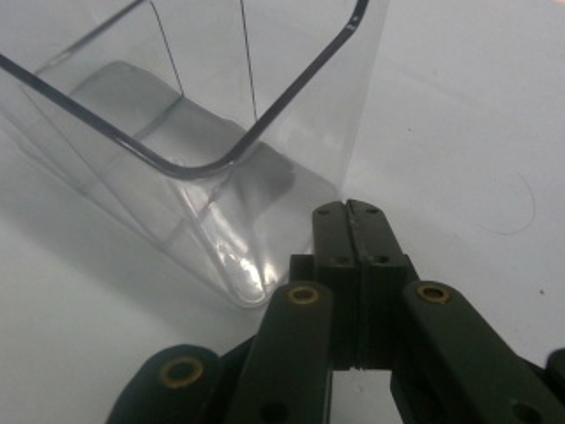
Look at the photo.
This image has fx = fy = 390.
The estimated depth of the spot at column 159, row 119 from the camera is 17 cm.
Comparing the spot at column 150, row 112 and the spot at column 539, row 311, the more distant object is the spot at column 150, row 112.
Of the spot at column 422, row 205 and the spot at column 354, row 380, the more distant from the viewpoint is the spot at column 422, row 205.
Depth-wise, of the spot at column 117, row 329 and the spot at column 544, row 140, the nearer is the spot at column 117, row 329.
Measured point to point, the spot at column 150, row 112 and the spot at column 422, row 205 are 12 cm apart.
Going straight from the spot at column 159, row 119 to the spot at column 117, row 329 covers 9 cm.
